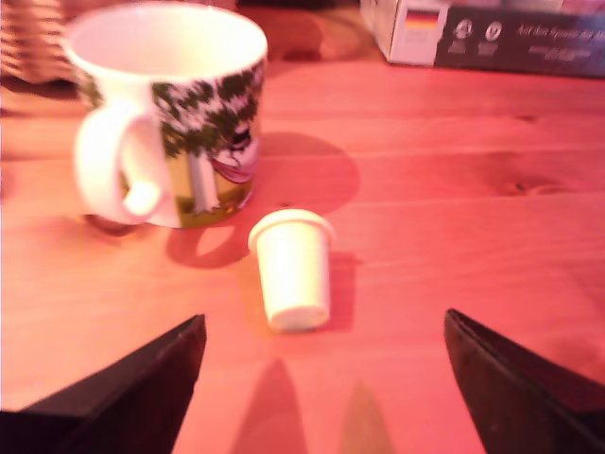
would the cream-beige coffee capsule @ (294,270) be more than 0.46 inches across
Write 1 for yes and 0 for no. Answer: 1
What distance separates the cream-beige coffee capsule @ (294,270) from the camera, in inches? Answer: 6.3 inches.
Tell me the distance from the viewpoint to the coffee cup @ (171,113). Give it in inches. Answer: 6.3 inches.
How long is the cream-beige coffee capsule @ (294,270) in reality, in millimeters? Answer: 49 millimeters.
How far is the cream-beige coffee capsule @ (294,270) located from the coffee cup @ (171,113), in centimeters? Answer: 7.5 centimeters.
